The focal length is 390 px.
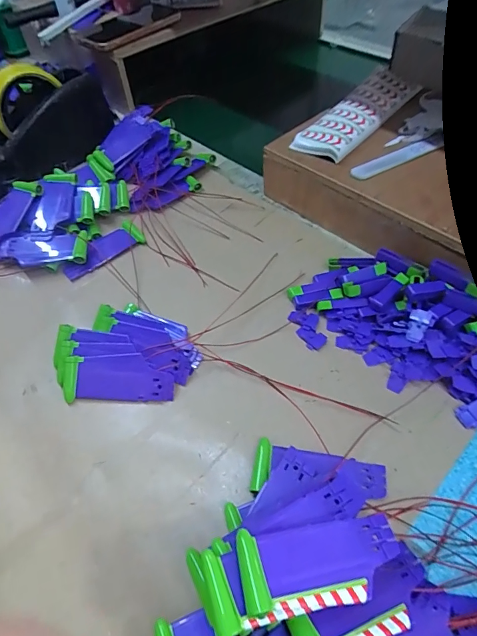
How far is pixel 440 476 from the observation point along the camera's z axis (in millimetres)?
272

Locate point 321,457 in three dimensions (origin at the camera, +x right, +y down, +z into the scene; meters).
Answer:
(0.058, 0.097, 0.275)

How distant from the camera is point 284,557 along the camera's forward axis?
0.205 meters

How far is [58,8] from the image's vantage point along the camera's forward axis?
602 mm

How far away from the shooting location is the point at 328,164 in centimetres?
39.2

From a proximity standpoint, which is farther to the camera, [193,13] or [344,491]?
[193,13]

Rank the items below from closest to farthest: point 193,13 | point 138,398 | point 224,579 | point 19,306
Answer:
1. point 224,579
2. point 138,398
3. point 19,306
4. point 193,13

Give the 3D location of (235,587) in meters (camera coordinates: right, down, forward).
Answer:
(-0.002, 0.135, 0.198)

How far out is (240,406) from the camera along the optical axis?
12.21 inches

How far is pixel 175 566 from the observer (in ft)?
0.827

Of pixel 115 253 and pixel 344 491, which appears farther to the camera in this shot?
pixel 115 253

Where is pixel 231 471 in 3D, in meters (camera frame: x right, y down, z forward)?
(-0.005, 0.110, 0.282)

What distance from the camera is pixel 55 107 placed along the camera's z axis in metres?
0.472

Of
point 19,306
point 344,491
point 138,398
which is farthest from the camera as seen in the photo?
point 19,306

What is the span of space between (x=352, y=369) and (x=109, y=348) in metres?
0.202

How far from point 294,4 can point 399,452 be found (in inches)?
28.55

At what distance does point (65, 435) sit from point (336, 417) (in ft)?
0.691

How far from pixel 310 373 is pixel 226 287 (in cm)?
11.8

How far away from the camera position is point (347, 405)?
306 millimetres

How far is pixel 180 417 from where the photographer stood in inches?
12.23

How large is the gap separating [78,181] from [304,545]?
1.381ft

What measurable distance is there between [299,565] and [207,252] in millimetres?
292

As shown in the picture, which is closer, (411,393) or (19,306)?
(411,393)
